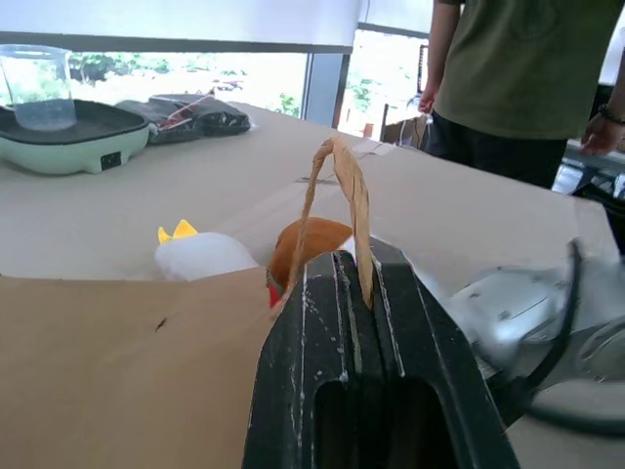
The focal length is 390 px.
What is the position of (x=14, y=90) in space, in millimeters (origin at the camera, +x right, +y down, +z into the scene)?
(-380, -179, 480)

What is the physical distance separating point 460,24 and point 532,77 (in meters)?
0.219

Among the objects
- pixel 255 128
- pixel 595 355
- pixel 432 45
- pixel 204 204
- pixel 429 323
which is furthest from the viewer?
pixel 432 45

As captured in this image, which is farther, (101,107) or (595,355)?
(101,107)

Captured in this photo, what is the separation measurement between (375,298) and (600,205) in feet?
2.483

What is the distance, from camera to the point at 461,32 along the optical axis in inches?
36.84

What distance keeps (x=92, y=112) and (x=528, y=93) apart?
2.951 ft

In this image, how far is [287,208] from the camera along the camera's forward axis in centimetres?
46.2

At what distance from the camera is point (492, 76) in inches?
35.69

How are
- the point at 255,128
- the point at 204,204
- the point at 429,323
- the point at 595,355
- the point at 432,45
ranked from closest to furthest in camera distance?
the point at 429,323 < the point at 595,355 < the point at 204,204 < the point at 255,128 < the point at 432,45

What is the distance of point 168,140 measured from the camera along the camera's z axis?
0.589 m

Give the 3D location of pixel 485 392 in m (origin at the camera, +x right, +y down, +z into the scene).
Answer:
(0.025, 0.023, 0.055)

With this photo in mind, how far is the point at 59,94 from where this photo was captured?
0.503 meters

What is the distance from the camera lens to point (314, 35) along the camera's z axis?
4.305 ft

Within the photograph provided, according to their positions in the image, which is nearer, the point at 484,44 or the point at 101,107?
the point at 101,107

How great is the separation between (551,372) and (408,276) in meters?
0.167

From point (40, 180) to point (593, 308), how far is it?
535 millimetres

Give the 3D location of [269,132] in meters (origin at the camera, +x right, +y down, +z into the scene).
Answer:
(-0.086, -0.190, 0.731)

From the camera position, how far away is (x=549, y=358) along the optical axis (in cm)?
18.5

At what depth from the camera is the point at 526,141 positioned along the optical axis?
2.992 ft

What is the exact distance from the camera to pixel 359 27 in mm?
1534
